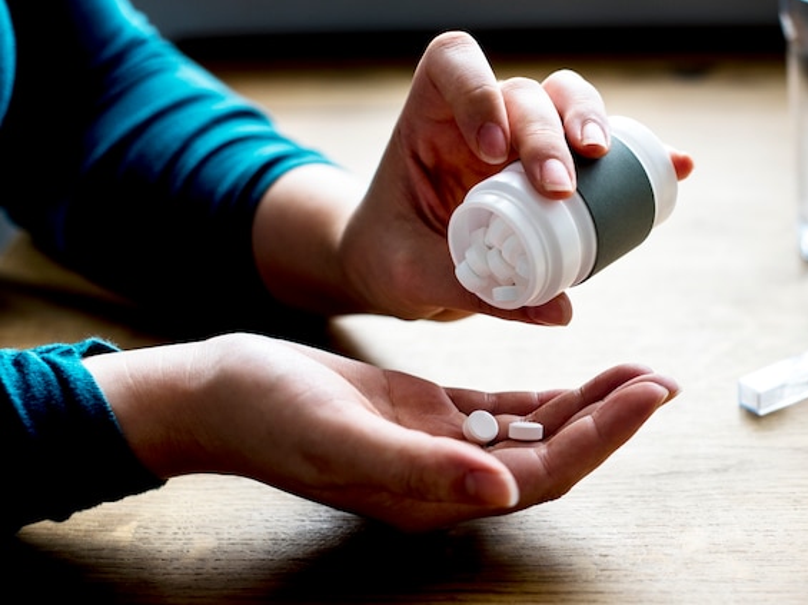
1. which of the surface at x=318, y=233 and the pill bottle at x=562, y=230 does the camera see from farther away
the surface at x=318, y=233
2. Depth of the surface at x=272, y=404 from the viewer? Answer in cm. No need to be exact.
57 cm
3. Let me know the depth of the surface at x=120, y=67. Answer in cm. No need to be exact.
81 cm
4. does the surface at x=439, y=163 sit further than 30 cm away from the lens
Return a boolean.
true
